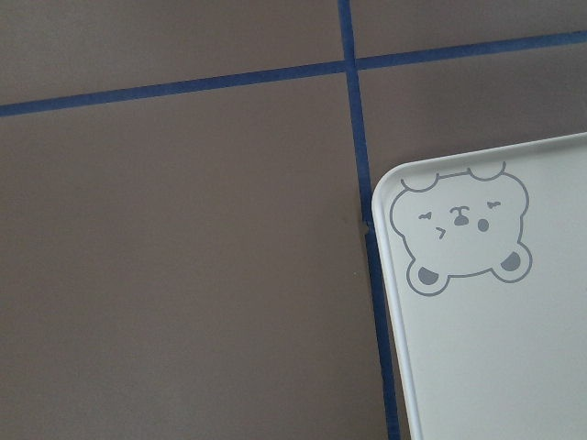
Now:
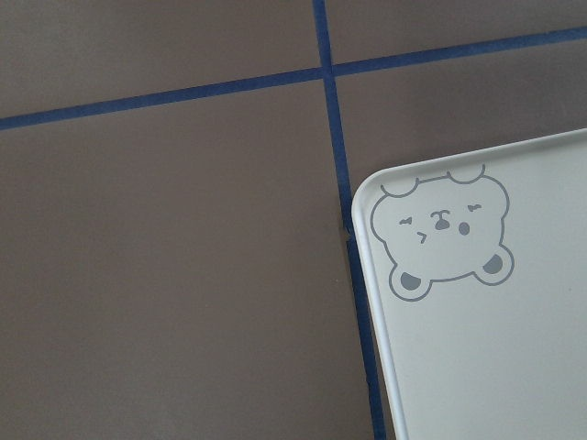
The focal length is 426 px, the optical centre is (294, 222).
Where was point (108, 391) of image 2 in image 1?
[122, 379]
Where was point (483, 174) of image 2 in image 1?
[504, 171]
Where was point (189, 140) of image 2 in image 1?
[210, 130]
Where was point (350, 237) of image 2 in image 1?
[369, 231]
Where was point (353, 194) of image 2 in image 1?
[373, 188]
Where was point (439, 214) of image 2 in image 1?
[459, 209]
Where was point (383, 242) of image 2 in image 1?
[402, 236]
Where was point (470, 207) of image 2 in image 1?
[489, 204]
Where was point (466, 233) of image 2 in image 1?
[485, 229]
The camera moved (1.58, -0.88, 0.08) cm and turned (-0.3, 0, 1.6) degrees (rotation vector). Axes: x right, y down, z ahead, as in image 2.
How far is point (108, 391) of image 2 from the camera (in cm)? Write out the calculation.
Match in image 1: (122, 379)
Lens distortion: small
Corrected for the turn = (122, 379) rotated by (0.3, 0, -1.6) degrees = (127, 381)
Parallax in x = 127 - 108 = 19 px
Pixels from centre = 127 - 294 = -167 px
Depth = (focal length * move right - pixels from centre * move ahead) / parallax = (426 * 1.58 - (-167) * 0.08) / 19 = (673.08 - (-13.36)) / 19 = 686.44 / 19 = 36.1 cm
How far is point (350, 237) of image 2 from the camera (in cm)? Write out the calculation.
Match in image 1: (369, 231)
Lens distortion: small
Corrected for the turn = (369, 231) rotated by (0.3, 0, -1.6) degrees = (369, 227)
Parallax in x = 369 - 350 = 19 px
Pixels from centre = 369 - 294 = 75 px
Depth = (focal length * move right - pixels from centre * move ahead) / parallax = (426 * 1.58 - 75 * 0.08) / 19 = (673.08 - 6) / 19 = 667.08 / 19 = 35.1 cm
